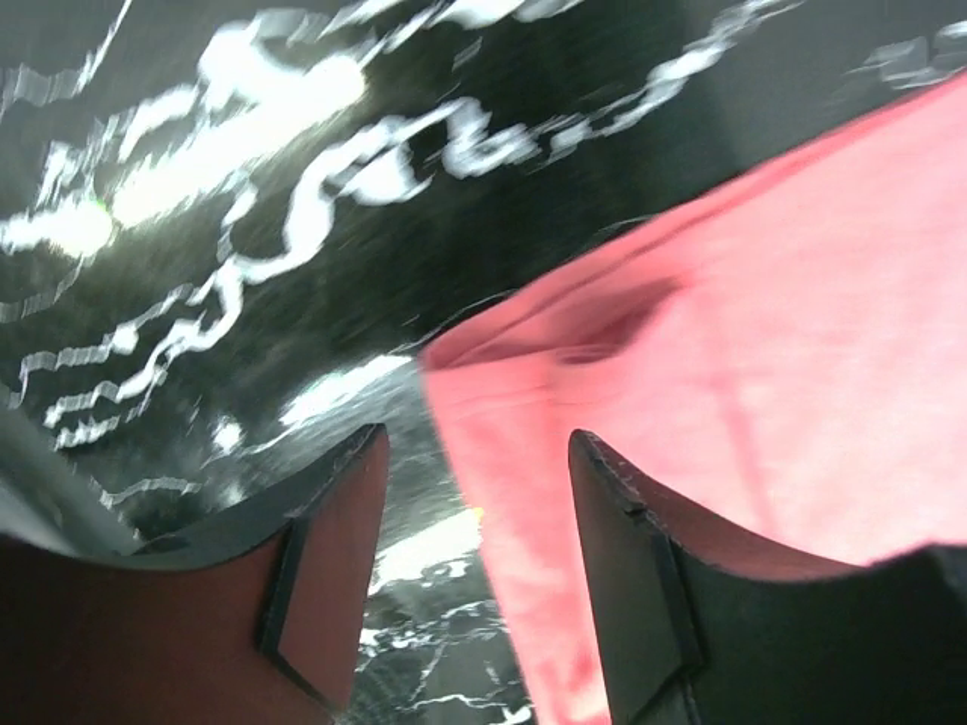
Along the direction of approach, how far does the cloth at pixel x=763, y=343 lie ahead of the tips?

2.7 inches

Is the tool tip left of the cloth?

yes

